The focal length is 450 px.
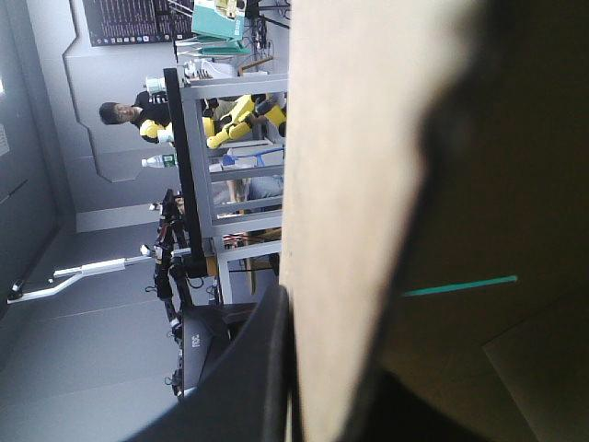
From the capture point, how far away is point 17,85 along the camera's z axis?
14.730ft

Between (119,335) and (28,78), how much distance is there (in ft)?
9.16

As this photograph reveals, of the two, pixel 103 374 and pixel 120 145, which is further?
pixel 120 145

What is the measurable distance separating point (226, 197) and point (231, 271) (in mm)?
1896

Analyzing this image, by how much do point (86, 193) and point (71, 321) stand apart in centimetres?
184.8

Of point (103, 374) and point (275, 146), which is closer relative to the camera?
point (103, 374)

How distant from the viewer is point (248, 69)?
4.97 meters

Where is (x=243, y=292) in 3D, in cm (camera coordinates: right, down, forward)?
(-24.1, 47.6, 229.6)

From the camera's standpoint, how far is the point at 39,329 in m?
3.71

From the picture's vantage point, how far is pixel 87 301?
13.111ft

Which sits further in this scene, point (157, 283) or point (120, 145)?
point (120, 145)

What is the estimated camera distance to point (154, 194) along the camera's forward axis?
5.34 m

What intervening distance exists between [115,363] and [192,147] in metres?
2.26

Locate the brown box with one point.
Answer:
(359,165)

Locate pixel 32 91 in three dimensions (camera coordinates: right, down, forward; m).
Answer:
(-2.610, -1.078, 4.648)

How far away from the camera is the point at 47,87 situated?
184.60 inches

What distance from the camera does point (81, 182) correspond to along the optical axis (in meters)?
5.13

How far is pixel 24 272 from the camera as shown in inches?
174.73
